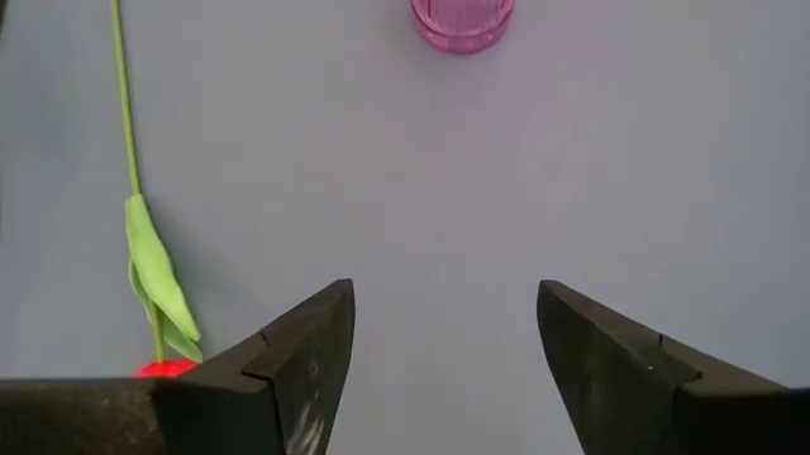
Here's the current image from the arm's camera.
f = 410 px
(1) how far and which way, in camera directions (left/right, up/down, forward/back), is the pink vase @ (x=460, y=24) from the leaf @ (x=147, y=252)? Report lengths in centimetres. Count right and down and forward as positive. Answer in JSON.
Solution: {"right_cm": 17.8, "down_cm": -12.9, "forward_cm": 0.0}
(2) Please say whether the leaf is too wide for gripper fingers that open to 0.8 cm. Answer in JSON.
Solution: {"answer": true}
